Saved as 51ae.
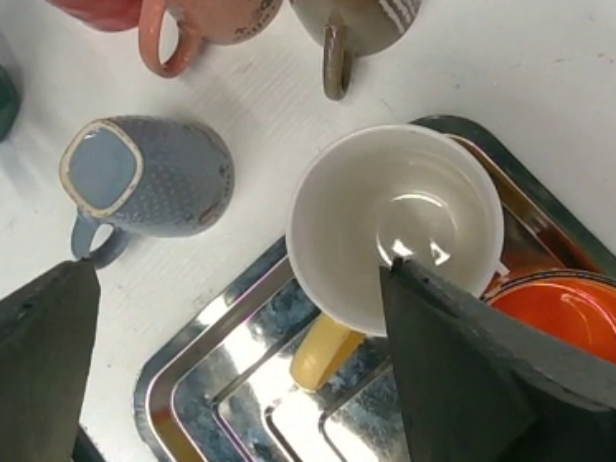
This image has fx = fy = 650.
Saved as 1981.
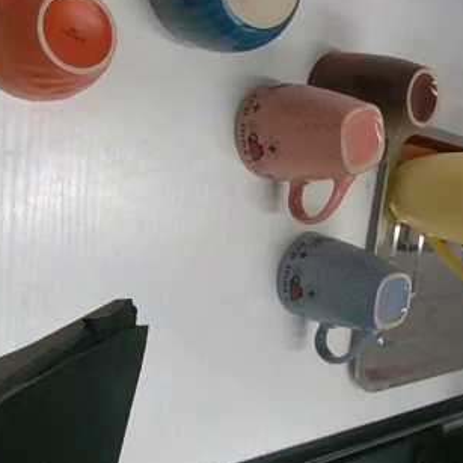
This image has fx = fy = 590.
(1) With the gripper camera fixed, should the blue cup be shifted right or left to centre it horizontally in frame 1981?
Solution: Left
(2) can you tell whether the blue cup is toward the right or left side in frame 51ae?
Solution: Left
